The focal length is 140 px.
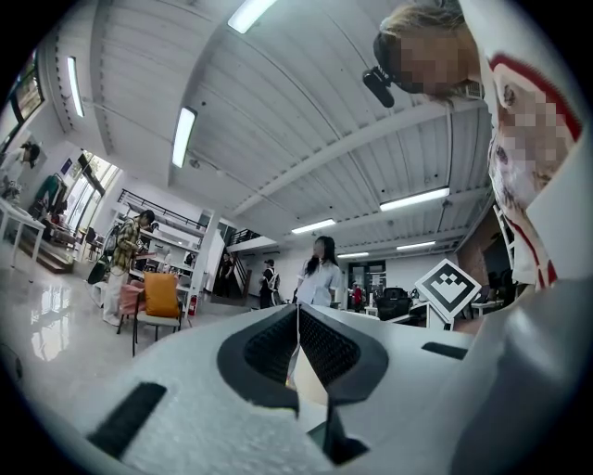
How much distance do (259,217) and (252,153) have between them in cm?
229.0

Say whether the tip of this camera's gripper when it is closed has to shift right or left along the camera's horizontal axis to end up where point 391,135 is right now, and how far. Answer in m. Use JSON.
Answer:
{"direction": "right", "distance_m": 1.283}

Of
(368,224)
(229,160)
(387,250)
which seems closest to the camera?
(229,160)

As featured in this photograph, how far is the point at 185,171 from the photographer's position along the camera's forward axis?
2.436 meters

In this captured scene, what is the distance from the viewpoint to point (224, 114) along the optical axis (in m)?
1.425

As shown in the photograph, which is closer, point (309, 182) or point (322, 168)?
point (322, 168)

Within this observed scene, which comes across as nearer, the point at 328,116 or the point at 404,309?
the point at 328,116

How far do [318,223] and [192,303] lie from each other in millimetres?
3423

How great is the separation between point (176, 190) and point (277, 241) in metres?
3.522

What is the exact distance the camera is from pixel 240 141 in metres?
1.861

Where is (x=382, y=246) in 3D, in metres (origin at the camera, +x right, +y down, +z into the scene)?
(3.035, 0.354, 4.520)

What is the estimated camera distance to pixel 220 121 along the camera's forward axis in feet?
5.004

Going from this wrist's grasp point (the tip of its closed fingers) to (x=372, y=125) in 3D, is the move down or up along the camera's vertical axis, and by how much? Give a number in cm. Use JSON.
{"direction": "up", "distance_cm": 143.7}

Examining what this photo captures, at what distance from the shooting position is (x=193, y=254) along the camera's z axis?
299.5cm

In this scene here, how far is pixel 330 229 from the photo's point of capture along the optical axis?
13.476 ft

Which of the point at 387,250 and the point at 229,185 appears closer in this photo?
the point at 229,185

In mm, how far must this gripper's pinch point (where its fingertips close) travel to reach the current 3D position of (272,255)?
6073

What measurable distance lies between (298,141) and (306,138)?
12.0 cm

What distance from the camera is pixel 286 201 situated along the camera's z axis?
3.286m

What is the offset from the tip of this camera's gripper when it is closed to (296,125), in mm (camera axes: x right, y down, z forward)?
(-6, -1538, 1479)

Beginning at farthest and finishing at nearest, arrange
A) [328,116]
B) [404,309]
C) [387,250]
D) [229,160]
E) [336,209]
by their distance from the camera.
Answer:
[387,250] → [336,209] → [229,160] → [404,309] → [328,116]

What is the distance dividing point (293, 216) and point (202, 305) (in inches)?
134.52

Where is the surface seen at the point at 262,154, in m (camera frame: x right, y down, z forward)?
(-0.563, -1.355, 2.088)

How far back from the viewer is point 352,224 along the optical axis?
3.592 meters

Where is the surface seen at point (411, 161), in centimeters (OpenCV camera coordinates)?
(183.8, -119.2, 170.4)

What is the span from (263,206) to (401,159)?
10.353ft

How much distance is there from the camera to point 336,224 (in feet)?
12.725
